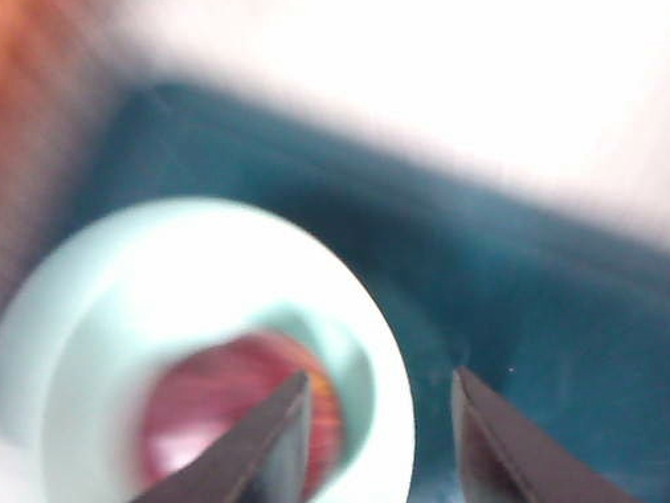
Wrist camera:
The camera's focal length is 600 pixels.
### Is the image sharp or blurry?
Blurry, with overexposed highlights

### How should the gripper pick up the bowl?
Pinch it by the rim with one finger inside and one outside, and keep it level.

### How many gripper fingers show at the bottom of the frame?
Two gripper fingers are visible.

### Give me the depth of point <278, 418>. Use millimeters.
Around 100 millimeters

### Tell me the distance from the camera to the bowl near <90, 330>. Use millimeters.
Around 202 millimeters

